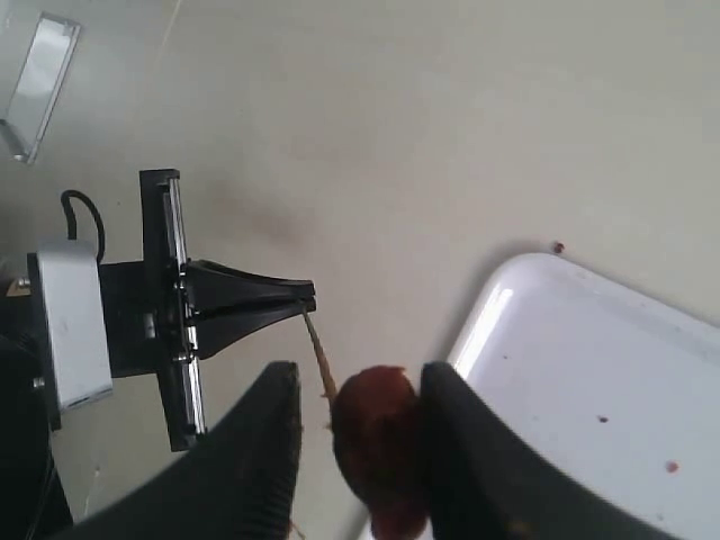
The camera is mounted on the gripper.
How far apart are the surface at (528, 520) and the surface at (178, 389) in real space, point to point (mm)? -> 225 mm.
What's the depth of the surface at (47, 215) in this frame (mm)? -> 964 mm.
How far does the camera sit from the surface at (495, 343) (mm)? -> 314 mm.
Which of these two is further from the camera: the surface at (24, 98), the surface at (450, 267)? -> The surface at (24, 98).
